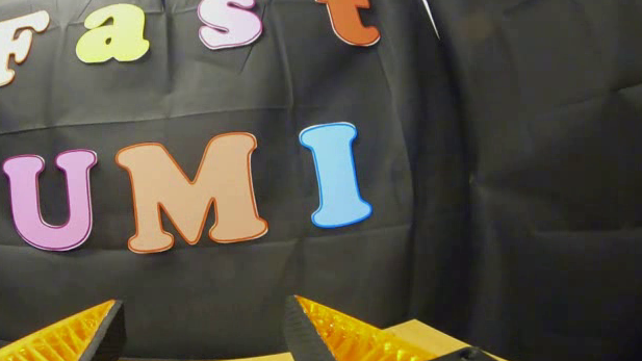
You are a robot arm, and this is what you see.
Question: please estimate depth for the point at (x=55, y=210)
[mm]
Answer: Its depth is about 652 millimetres.

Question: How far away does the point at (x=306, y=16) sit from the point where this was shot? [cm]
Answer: Estimated at 97.3 centimetres.

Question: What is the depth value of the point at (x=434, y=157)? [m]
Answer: It's 0.992 metres away.

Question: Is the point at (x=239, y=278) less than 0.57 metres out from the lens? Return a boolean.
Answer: false

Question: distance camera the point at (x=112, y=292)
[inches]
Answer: It's about 26.0 inches away.

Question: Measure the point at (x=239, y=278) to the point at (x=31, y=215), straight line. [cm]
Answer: Estimated: 56.7 centimetres.

